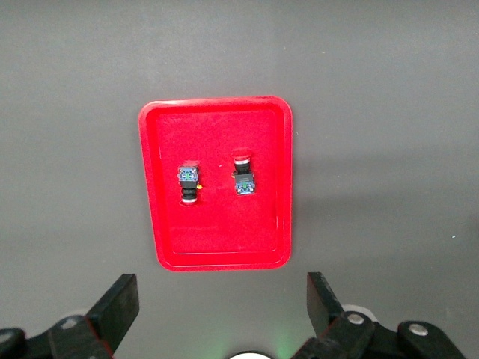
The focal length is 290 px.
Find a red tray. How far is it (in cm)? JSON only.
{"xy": [228, 231], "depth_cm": 58.5}
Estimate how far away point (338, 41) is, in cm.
48.5
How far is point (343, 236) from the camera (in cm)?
58.8
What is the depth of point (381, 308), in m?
0.638
